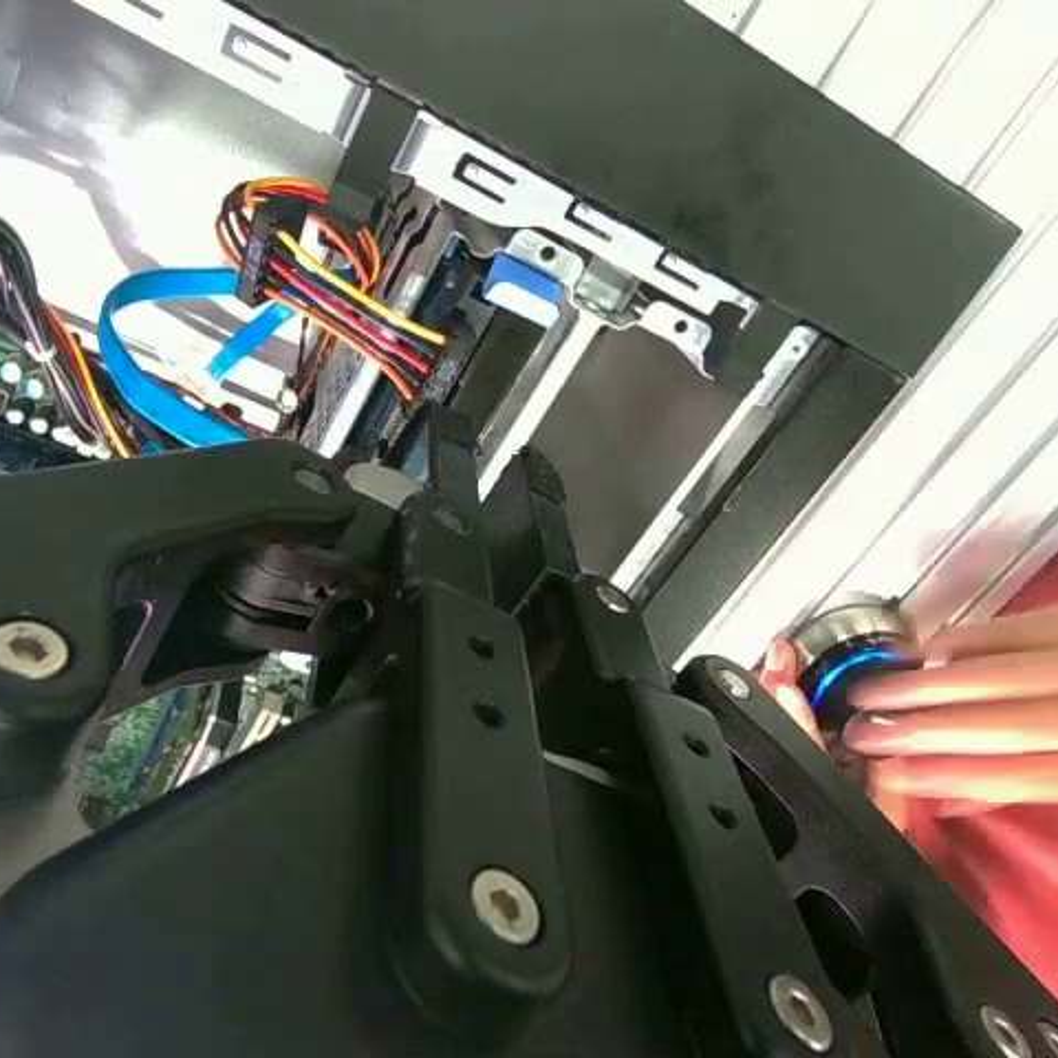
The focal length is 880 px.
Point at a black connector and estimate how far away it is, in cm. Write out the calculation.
Position in the image: (278, 214)
Edge pixels: (258, 305), (284, 198)
Size in the image = √((284 - 258)² + (305 - 198)²) = 110 px
True size ≈ 2.4 cm
Distance = focal length · true size / size in the image = 880 · 2.4 / 110 = 19.2 cm
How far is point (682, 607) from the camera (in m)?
0.220
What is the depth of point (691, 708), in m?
0.099
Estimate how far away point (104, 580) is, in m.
0.078
